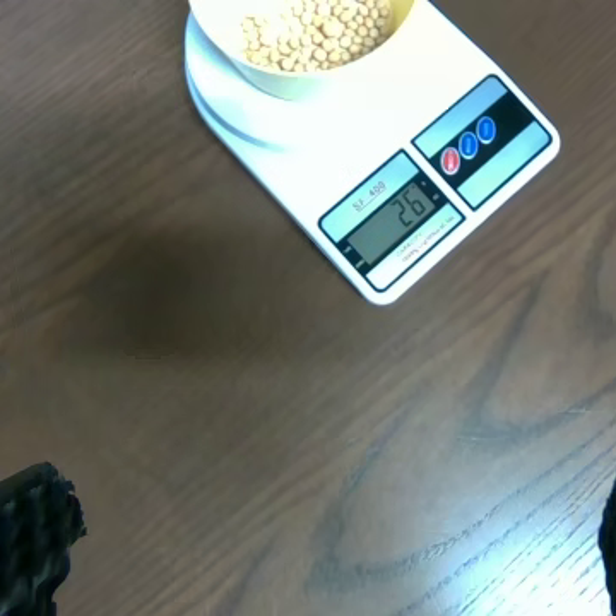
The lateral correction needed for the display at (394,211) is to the right.
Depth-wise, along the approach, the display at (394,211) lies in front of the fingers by 23.9cm.
